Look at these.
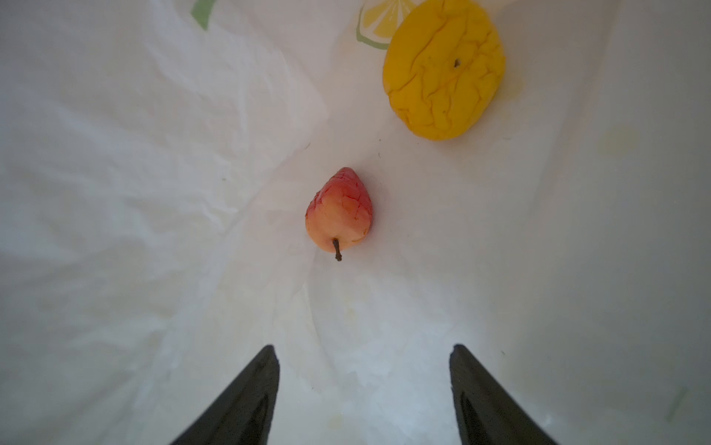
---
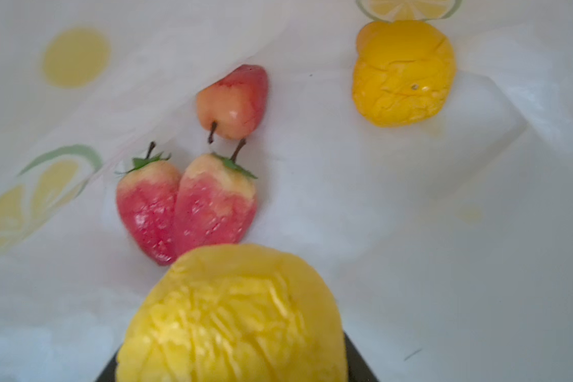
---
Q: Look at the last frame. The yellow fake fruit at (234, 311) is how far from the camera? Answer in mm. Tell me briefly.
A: I'd estimate 70 mm.
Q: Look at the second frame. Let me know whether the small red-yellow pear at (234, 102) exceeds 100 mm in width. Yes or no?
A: no
